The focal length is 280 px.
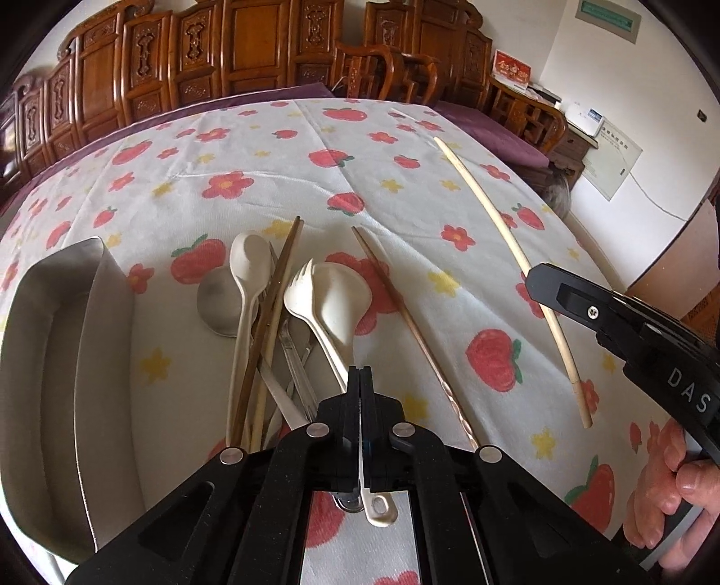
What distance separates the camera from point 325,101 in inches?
17.32

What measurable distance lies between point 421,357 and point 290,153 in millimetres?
282

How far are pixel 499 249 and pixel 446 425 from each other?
0.188m

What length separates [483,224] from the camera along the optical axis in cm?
27.1

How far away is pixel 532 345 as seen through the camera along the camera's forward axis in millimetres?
195

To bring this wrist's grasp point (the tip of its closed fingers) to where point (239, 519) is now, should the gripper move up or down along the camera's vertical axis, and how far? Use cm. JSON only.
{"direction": "down", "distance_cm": 1.8}

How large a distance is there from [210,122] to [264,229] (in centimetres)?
33.7

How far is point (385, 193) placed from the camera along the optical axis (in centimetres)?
27.1

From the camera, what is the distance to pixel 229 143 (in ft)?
0.991

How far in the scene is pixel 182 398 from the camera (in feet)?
0.445

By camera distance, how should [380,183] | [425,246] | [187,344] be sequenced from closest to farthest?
[187,344] < [425,246] < [380,183]

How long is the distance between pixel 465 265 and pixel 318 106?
42.1 centimetres

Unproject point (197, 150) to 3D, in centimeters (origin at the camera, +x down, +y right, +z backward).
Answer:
(-21.6, -22.4, -28.9)

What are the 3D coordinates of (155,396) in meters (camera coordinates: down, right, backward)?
(0.056, -0.127, -0.132)

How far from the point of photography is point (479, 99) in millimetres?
1052

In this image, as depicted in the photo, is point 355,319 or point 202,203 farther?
point 202,203

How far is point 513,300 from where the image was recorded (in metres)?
0.218

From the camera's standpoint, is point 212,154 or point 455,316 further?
point 212,154

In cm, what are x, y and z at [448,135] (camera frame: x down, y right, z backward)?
(-31.5, 16.5, -42.2)

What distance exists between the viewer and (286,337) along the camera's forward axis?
168mm

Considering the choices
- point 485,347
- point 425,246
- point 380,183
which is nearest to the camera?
point 485,347

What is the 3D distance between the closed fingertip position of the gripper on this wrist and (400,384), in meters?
0.044

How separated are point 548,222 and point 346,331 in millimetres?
345

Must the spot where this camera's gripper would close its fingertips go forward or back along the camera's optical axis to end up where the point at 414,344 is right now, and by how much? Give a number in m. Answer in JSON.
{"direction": "forward", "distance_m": 0.051}

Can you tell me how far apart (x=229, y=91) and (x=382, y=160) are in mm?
964

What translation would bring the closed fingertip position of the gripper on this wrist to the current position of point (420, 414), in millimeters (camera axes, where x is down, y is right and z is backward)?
(30, 37, -25)

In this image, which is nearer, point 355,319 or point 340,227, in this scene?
point 355,319
